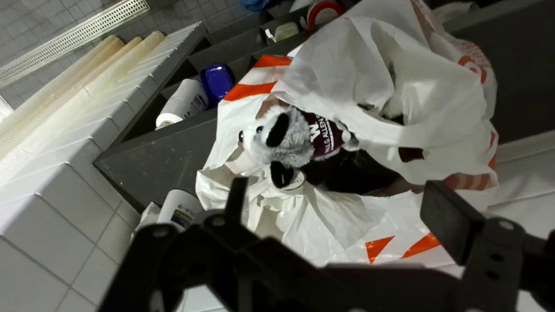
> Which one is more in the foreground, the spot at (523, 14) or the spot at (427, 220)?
spot at (427, 220)
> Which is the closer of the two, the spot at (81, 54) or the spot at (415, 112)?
spot at (415, 112)
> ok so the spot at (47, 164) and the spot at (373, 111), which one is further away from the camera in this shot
spot at (47, 164)
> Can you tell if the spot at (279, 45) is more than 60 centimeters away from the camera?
Yep
